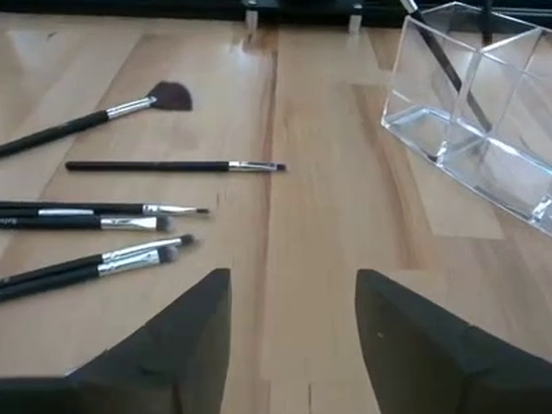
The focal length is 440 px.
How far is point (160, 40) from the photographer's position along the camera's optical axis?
0.429 meters

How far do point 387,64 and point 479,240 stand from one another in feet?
0.725

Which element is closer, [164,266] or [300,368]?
[300,368]

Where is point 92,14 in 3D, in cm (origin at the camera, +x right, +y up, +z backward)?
(-19.9, 20.9, -47.0)

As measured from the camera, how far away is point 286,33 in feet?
1.495

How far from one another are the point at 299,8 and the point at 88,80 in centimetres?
22.1

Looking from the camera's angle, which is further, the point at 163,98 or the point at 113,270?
the point at 163,98

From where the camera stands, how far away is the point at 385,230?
0.253 m

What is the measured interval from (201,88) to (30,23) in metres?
0.231

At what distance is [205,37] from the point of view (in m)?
0.439

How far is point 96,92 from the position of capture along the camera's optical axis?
0.351m

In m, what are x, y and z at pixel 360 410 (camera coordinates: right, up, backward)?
(0.034, -0.082, -0.177)

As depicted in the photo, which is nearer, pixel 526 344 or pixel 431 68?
pixel 526 344

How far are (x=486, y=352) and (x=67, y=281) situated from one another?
0.197 metres

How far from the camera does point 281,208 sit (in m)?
0.262

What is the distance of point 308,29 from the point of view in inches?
18.28

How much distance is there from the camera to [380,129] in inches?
13.00
